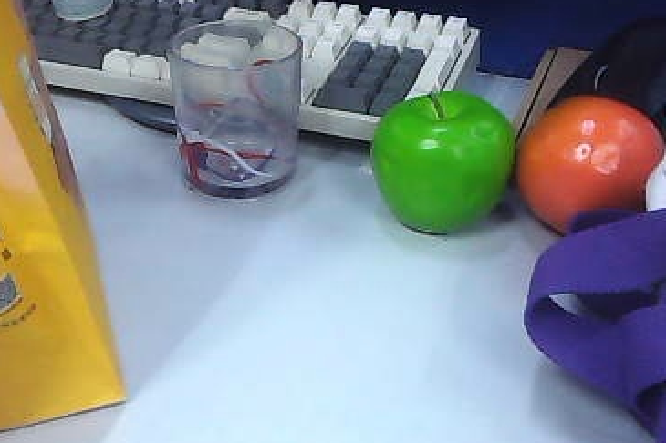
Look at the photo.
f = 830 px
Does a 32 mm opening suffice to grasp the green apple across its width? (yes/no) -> no
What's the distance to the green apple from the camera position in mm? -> 445
